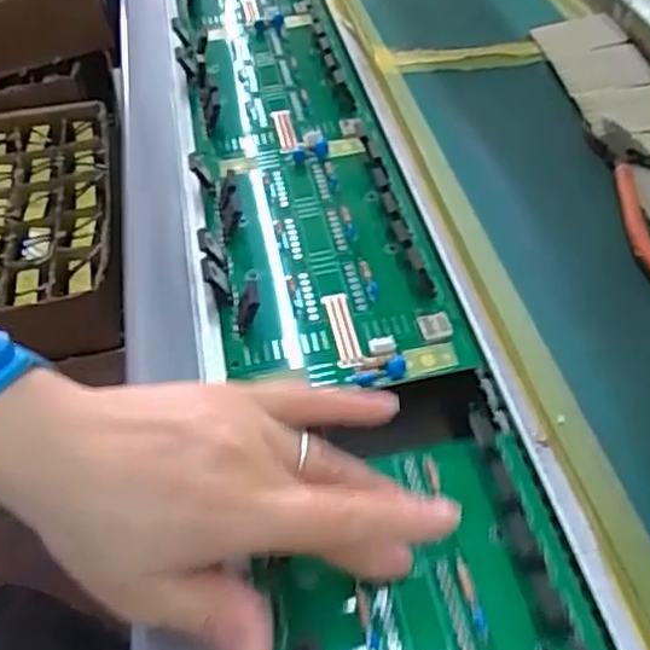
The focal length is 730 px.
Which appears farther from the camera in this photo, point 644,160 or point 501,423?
point 644,160

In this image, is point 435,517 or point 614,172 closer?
point 435,517

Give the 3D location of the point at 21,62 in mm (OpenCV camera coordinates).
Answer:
(-305, -266, 705)

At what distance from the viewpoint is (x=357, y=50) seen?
0.543 metres

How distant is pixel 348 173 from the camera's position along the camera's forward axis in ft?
1.528

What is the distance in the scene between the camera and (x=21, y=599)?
0.381m

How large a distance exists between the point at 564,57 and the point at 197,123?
273mm

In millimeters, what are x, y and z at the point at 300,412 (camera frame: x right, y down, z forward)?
(-10, 32, 284)

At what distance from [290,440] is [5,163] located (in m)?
0.503

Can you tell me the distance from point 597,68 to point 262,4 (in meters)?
0.296

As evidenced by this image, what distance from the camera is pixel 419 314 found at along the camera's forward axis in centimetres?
37.9

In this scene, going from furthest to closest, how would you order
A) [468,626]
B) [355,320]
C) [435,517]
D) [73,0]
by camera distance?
[73,0]
[355,320]
[468,626]
[435,517]

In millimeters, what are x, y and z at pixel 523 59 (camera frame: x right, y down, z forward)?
(147, -199, 526)

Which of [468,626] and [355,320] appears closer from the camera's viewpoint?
[468,626]

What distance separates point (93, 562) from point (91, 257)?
35.0 centimetres

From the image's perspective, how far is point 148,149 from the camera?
493 millimetres

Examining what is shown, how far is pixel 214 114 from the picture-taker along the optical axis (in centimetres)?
47.8

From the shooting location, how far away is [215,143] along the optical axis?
0.497 m

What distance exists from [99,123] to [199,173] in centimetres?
29.0

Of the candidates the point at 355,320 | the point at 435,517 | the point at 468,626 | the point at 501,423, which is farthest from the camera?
the point at 355,320

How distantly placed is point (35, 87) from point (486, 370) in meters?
0.572

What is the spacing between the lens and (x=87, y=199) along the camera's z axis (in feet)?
2.009

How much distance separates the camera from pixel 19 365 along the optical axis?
0.895 feet
